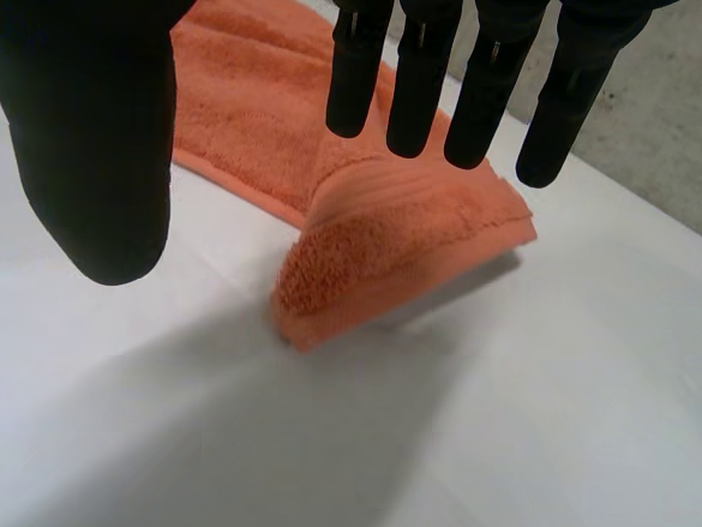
Is the surface at (515, 142) less than 20 centimetres away from where the picture was taken? Yes or no?
no
What's the 3D distance the surface at (515, 142) to the surface at (438, 427), in cm?
41.4 centimetres
From the surface at (27, 355), how far is the surface at (201, 317), in cm?
7.9 centimetres
How far does the surface at (462, 73) sit from the surface at (311, 479), in cm?
57.8 centimetres
